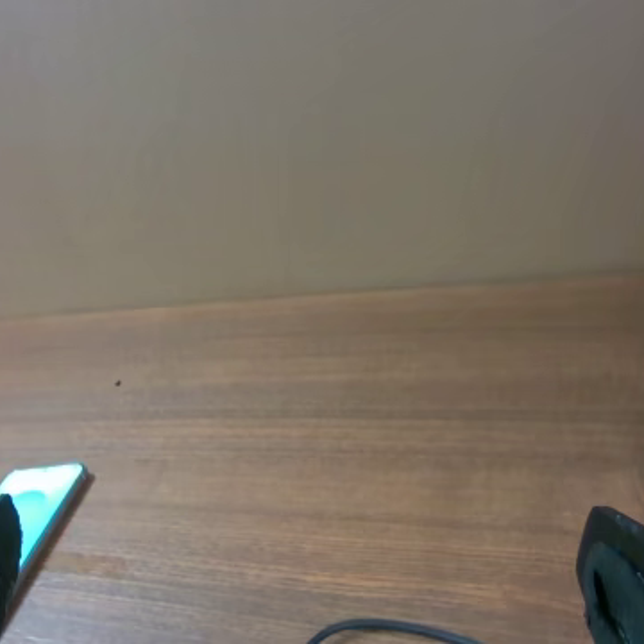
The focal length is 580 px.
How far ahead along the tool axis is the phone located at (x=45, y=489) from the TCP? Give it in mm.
~258 mm

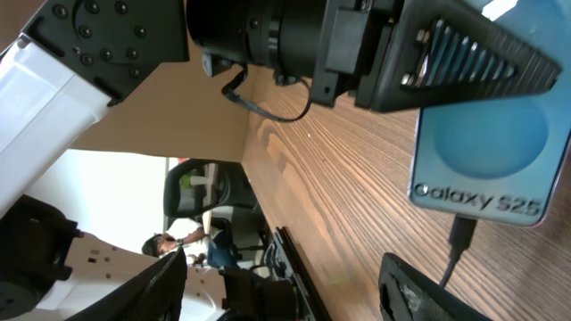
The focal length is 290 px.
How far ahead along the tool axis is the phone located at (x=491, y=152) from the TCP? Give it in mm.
~70 mm

